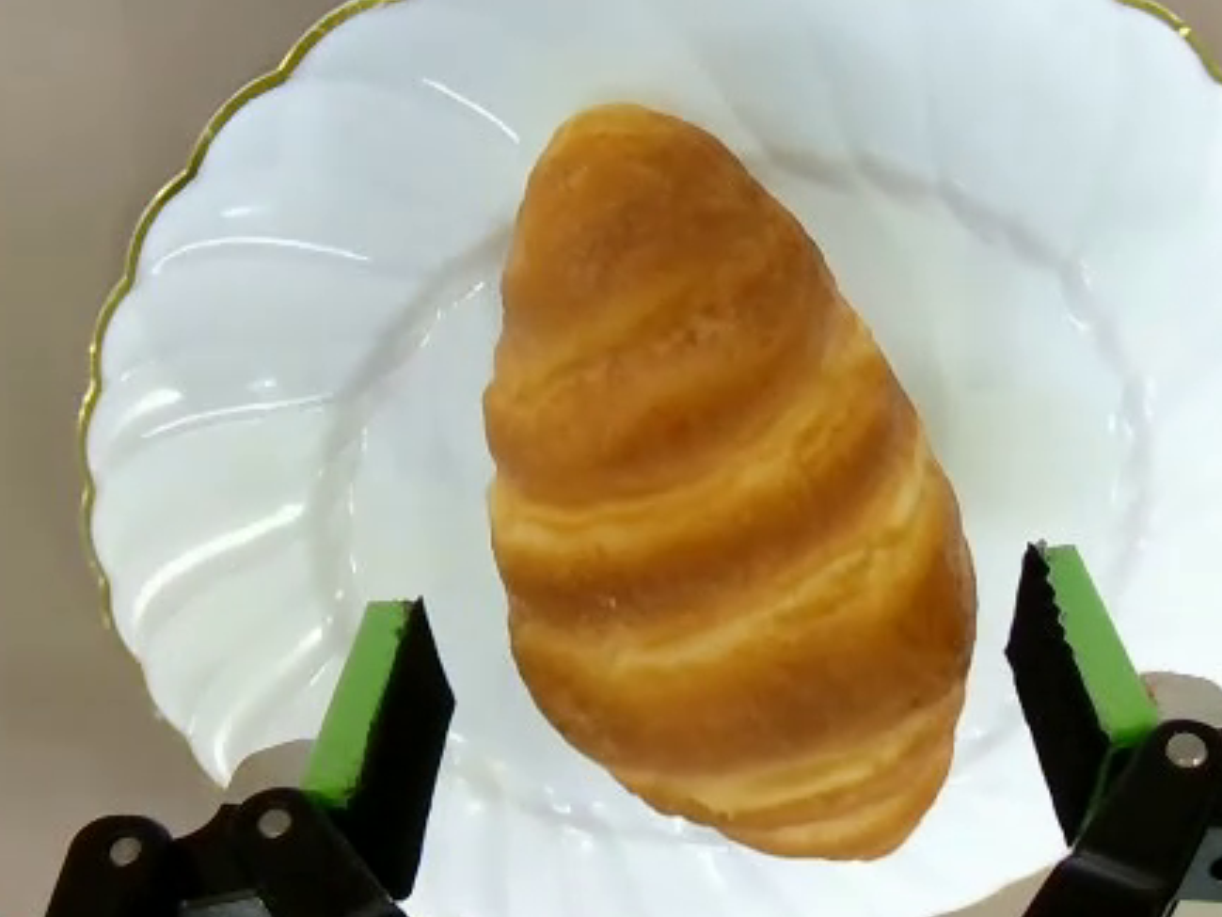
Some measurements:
Q1. Give me the width of the bread @ (718, 492), please. Measure in millimeters. Tell me briefly.
A1. 64 millimeters, roughly.

Q2. In this picture, how far from the camera is the bread @ (718, 492)? Measure in millimeters. Tell me briefly.
A2. Depth: 123 millimeters.

